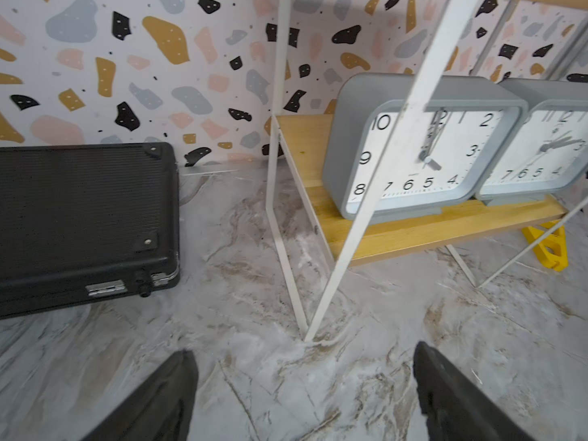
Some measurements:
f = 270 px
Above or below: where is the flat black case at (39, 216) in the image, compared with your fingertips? The flat black case at (39, 216) appears above the fingertips in the image.
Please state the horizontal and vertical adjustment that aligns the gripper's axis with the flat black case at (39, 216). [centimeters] Go 29.1 cm left and 5.4 cm down.
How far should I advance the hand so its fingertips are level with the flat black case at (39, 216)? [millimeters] Around 200 mm to go.
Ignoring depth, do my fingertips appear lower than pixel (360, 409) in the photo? No.
